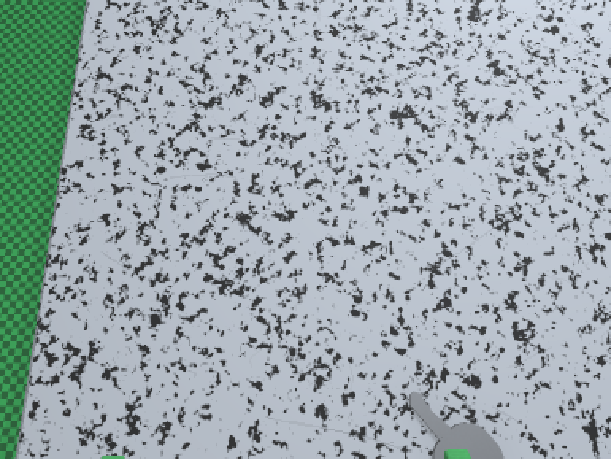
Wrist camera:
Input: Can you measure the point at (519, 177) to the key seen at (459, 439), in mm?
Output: About 120 millimeters.
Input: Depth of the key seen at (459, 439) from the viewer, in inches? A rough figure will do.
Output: About 9 inches.
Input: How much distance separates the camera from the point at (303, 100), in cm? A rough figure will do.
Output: About 28 centimeters.
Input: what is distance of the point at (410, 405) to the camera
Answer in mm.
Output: About 237 millimeters.
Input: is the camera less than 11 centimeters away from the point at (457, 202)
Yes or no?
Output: No.
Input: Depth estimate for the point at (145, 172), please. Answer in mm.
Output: About 267 millimeters.
